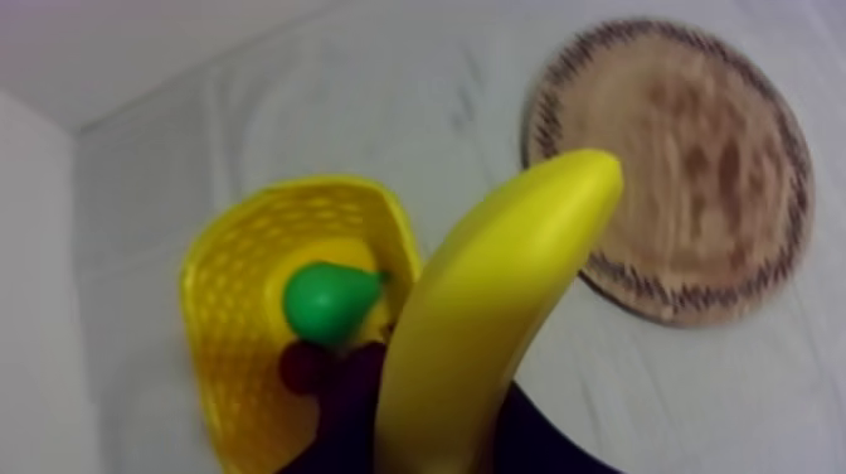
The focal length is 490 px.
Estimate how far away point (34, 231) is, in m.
0.428
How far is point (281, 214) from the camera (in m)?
0.377
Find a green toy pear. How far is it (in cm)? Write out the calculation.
Position in the image: (332, 291)
Endpoints: (285, 293), (367, 313)
Size in the image = sqrt((367 - 285)**2 + (313 - 293)**2) = 84 px
Real size ~ 6.9 cm
Distance = focal length * real size / size in the image = 490 * 6.9 / 84 = 40.2 cm
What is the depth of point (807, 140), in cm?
39.7
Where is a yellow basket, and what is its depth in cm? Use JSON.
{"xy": [324, 217], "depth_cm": 39.7}
